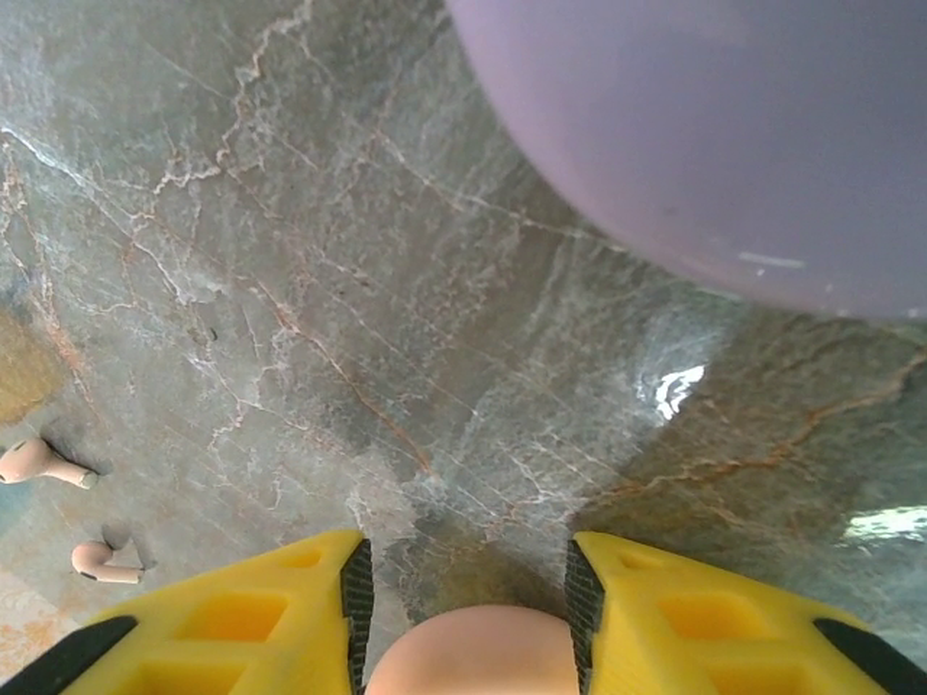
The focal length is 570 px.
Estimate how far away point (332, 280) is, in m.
0.08
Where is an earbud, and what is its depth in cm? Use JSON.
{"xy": [91, 556], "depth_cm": 24.5}
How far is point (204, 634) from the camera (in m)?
0.07
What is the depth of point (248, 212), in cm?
7.8
